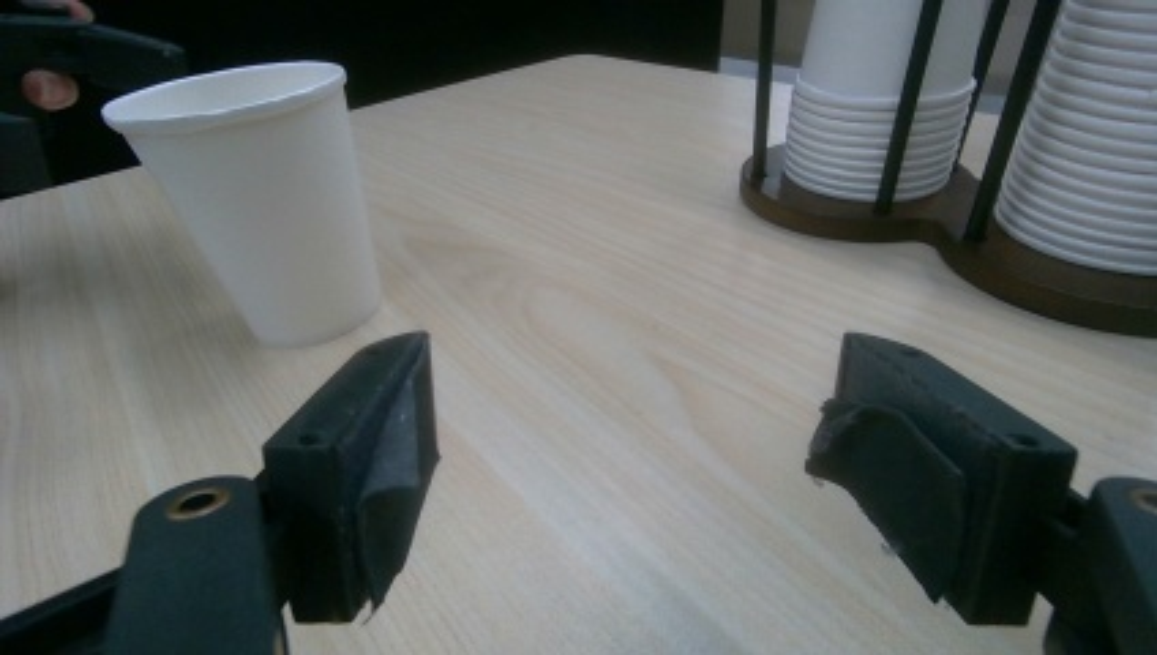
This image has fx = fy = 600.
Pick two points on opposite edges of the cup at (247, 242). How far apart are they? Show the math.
Real span: about 10.8 cm
Endpoints: (220, 73), (264, 342)
Span in the image = sqrt((264 - 220)^2 + (342 - 73)^2) = 273 px
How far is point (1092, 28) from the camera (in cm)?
19.0
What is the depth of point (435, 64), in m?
1.100
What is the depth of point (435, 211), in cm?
32.4
